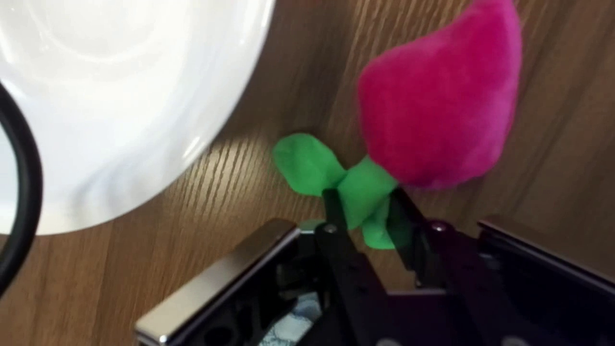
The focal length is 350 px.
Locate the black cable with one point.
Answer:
(31, 187)

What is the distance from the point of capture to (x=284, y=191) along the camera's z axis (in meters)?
0.188

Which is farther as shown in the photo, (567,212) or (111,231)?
(111,231)

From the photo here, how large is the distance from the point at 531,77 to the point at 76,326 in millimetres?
298

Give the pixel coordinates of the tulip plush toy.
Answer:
(422,116)

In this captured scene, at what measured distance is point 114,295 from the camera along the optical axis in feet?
0.719

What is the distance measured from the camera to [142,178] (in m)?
0.120

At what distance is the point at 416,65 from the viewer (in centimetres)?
13.4

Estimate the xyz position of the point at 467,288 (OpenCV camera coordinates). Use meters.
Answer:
(0.040, 0.029, 0.090)

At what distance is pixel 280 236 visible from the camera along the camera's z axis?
0.119 meters

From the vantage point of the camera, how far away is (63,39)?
176mm

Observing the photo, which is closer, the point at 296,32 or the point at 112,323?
the point at 296,32

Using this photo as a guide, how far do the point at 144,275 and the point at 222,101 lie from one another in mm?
150

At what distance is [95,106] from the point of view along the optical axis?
0.176 meters

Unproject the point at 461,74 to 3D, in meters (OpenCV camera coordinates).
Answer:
(0.055, -0.036, 0.127)

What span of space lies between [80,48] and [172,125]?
9.9cm

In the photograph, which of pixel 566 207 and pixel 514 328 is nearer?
pixel 514 328

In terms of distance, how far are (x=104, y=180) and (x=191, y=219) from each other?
7.3 cm

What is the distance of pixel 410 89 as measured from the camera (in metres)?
0.134
